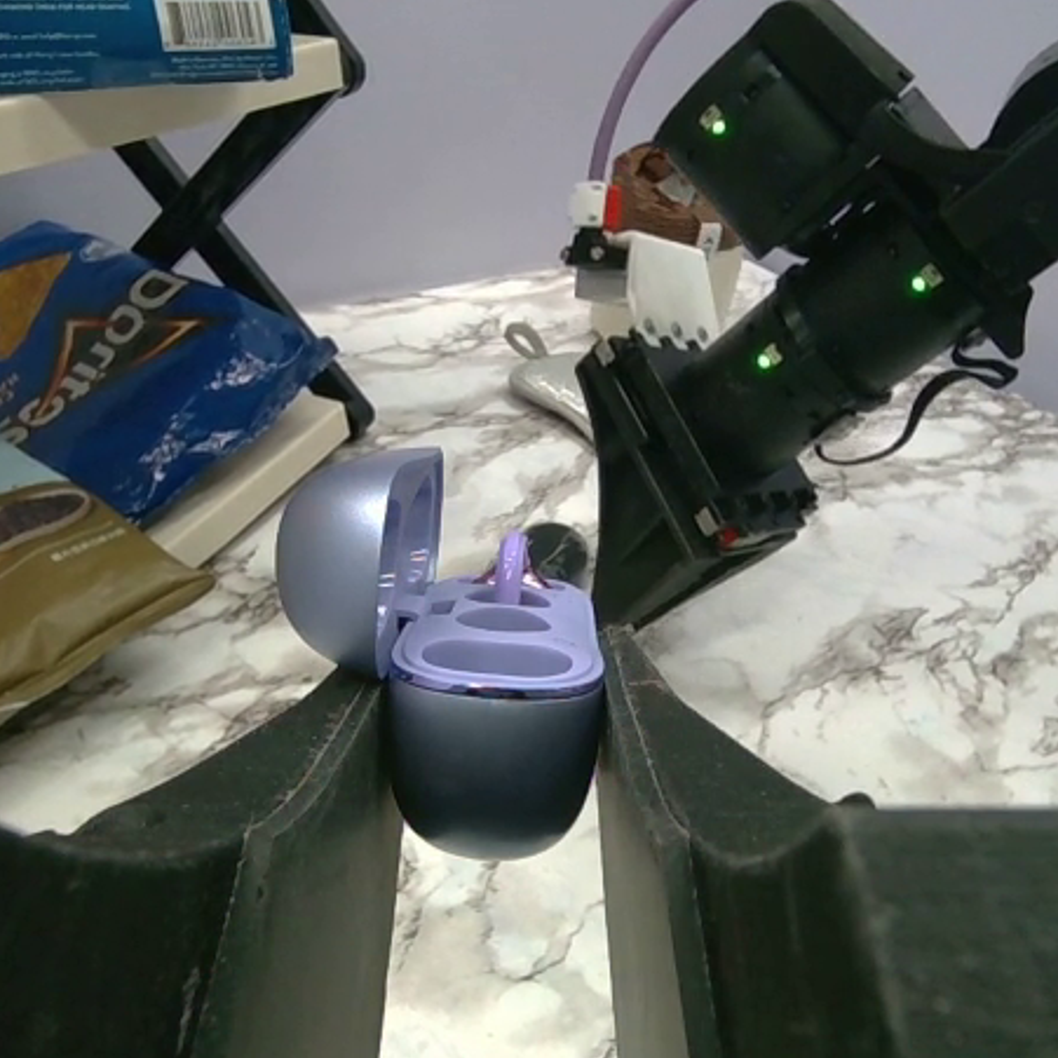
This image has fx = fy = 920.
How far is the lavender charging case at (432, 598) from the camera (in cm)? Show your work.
Real size ≈ 5.2 cm
Opposite edges: (352, 460), (567, 829)
Size in the image = √((567 - 352)² + (829 - 460)²) = 427 px
Depth = focal length · real size / size in the image = 920 · 5.2 / 427 = 11.2 cm
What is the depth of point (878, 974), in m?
0.03
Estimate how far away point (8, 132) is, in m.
0.30
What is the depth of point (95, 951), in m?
0.05
